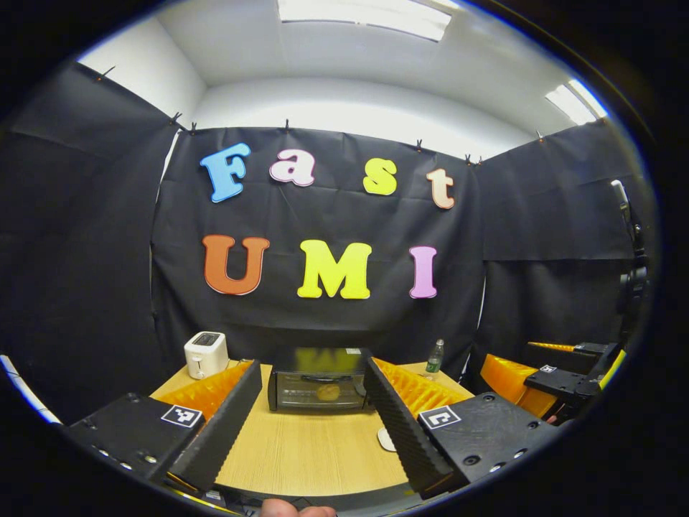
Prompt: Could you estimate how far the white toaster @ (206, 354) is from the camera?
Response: 606 millimetres

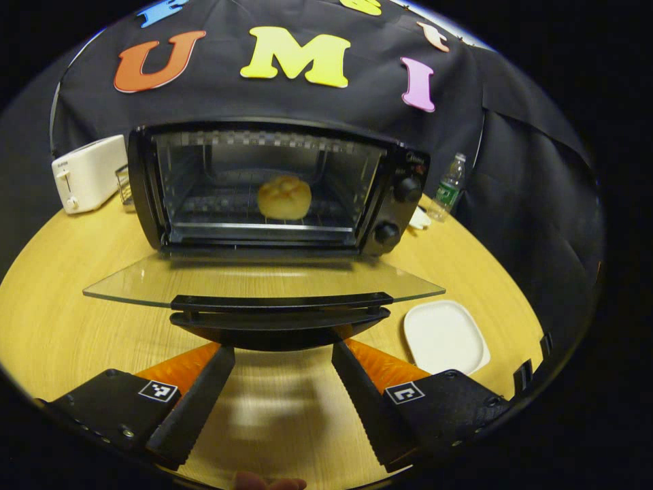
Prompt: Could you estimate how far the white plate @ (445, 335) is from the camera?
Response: 234 millimetres

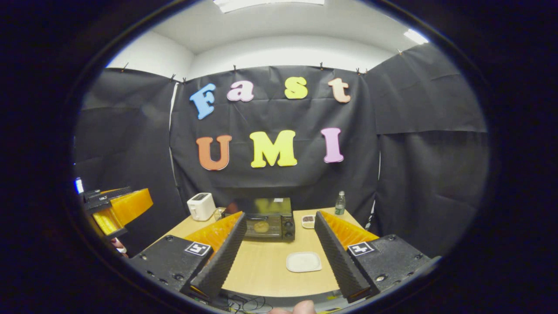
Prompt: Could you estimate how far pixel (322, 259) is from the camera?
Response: 431 millimetres

